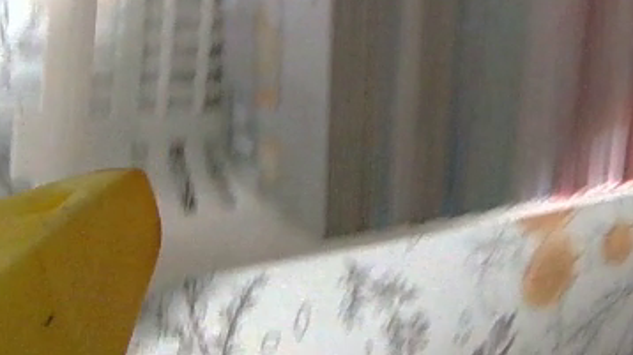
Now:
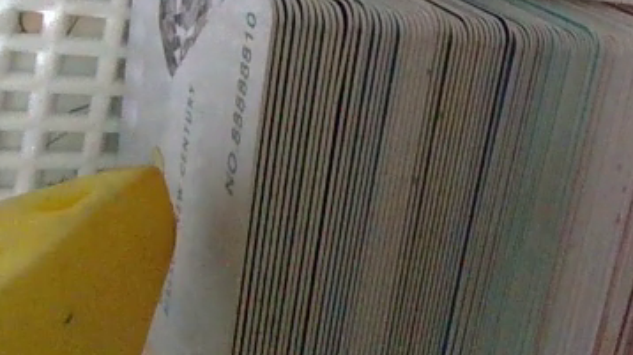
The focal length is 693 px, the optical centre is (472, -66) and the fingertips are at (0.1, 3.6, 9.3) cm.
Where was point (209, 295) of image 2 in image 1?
[309, 73]
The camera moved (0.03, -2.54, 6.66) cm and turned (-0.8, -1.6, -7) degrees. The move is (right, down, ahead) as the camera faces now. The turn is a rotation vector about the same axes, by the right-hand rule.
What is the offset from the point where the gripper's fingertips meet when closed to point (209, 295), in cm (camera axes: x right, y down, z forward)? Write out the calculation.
In image 1: (309, 73)
Lens distortion: small
Corrected for the turn = (309, 73) rotated by (0.8, 1.6, 7) degrees = (315, 43)
Disparity in y = 43 - 295 = -252 px
Pixels from centre = 43 - (-66) = 109 px
Depth = (focal length * move down - pixels from centre * move ahead) / disparity = (693 * (-2.54) - 109 * 6.66) / (-252) = (-1760.22 - 725.94) / (-252) = -2486.16 / (-252) = 9.9 cm
Right of the camera = (x - centre x) * depth / focal length = (209 - 472) * 9.9 / 693 = -3.8 cm
Down from the camera = (y - centre y) * depth / focal length = (295 - (-66)) * 9.9 / 693 = 5.2 cm
From the fingertips = (right, down, depth) - fingertips = (-3.8, 5.2, 9.9) - (0.1, 3.6, 9.3) = (-3.9, 1.6, 0.6) cm
Between the fingers? maybe
